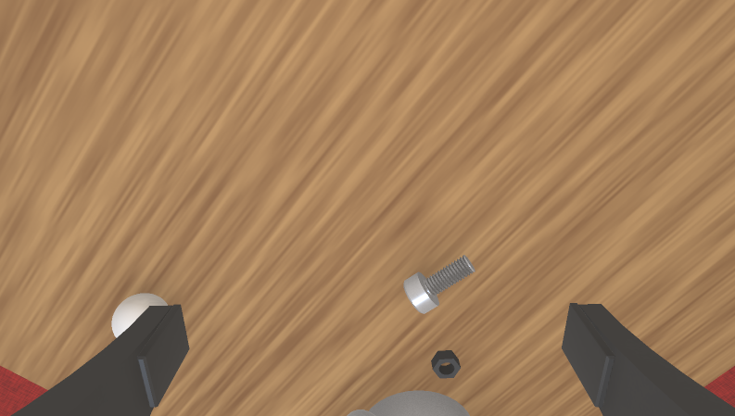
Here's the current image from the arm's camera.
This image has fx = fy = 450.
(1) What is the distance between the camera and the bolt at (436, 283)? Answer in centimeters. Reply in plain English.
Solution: The bolt at (436, 283) sits about 26.4 centimetres away.
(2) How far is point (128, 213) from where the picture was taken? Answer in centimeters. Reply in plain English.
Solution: About 26.4 centimetres from the camera.
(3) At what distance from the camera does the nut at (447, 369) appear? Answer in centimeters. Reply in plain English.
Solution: Looks like 30.4 centimetres.
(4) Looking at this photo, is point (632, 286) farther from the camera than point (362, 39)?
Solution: Yes
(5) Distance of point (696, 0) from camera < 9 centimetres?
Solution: No
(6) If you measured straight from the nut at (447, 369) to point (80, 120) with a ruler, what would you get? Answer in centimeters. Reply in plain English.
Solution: Somewhere around 26.7 centimetres.
